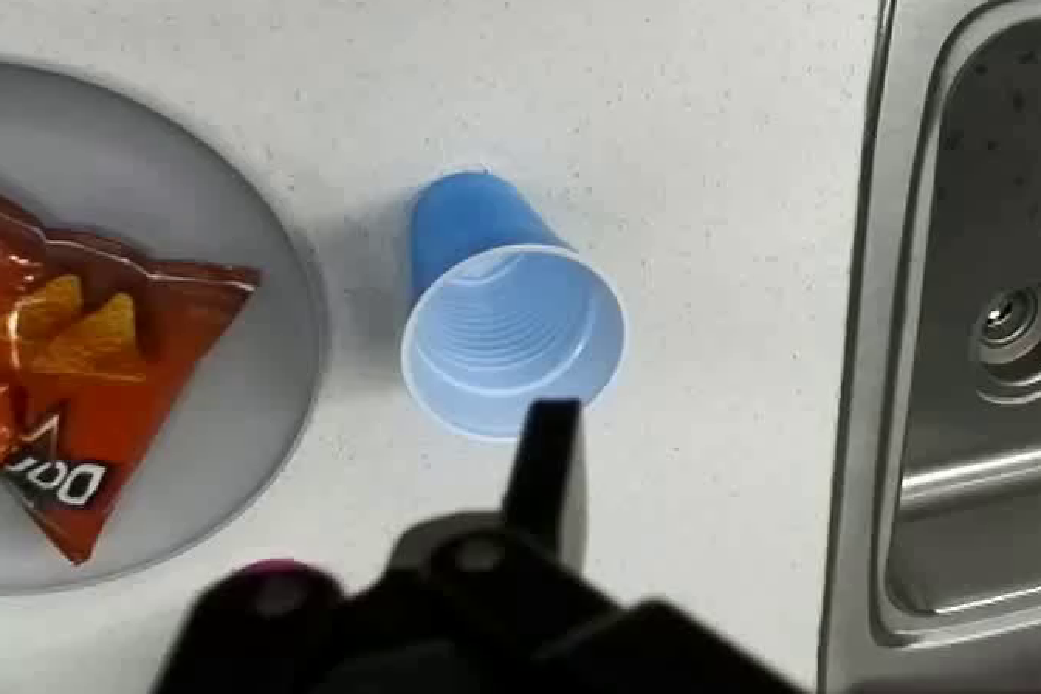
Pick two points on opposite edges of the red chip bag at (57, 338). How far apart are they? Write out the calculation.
Physical span: about 11.0 cm
Opposite edges: (10, 488), (91, 235)
Span in pixels = sqrt((91 - 10)^2 + (488 - 235)^2) = 266 px
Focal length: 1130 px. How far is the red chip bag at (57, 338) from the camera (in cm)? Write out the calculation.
Depth = focal length * physical span / span in pixels = 1130 * 11.0 / 266 = 46.7 cm
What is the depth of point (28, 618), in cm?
57.1
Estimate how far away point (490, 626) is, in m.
0.101
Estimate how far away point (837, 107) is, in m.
0.580
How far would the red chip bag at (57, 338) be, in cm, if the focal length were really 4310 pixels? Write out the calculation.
Depth = focal length * physical span / span in pixels = 4310 * 11.0 / 266 = 178.2 cm
